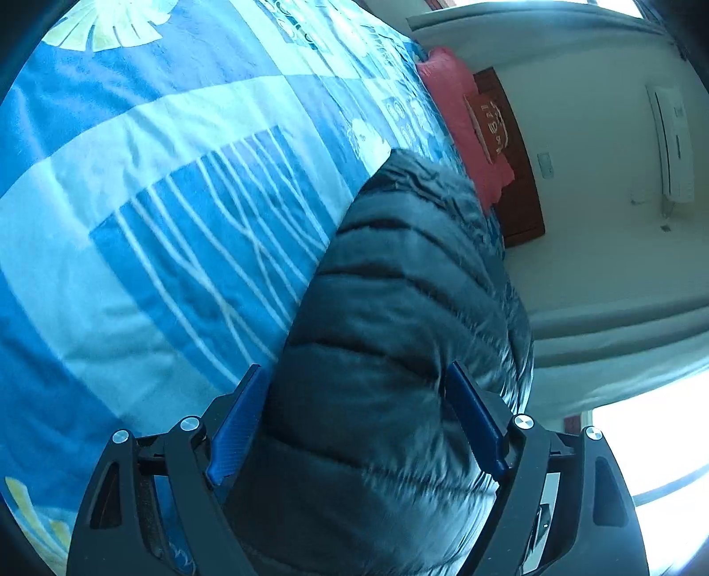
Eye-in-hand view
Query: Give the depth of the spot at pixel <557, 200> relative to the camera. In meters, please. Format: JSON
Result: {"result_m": 1.322}
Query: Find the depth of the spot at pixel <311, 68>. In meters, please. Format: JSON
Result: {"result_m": 0.212}
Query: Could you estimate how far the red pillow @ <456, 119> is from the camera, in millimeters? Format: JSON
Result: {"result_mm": 916}
